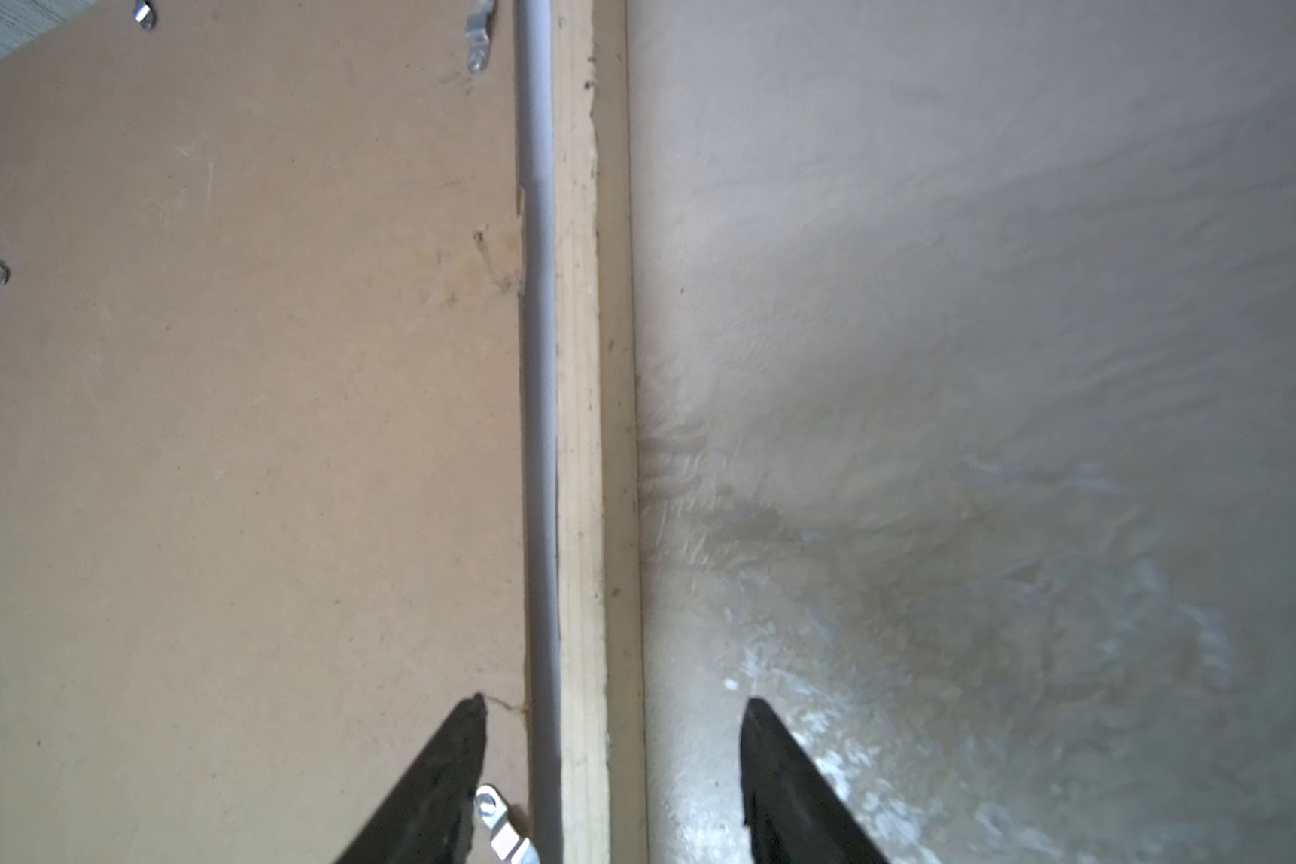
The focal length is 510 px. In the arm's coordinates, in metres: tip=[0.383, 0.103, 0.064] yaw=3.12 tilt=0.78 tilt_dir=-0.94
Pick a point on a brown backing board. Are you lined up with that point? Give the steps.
Brown backing board: pixel (235, 588)
Spot straight below the gripper: (695, 670)
Error right in the image ≈ -0.192 m
Error up in the image ≈ 0.010 m
Image right, in the arm's axes = (cos(yaw), sin(yaw)) = (cos(3.12), sin(3.12)) = (-1.000, 0.022)
Image up, in the arm's axes = (-sin(yaw), cos(yaw)) = (-0.022, -1.000)
Move = error right × image right + error up × image up = -0.192 × (-1.000, 0.022) + 0.010 × (-0.022, -1.000) = (0.192, -0.014) m
New position = tip + move = (0.383, 0.103) + (0.192, -0.014) = (0.575, 0.089) m
Length of the move = √(0.192² + (-0.014)²) = 0.193 m
Lined up (within 0.02 m)? 0.193 ≥ 0.02, so no
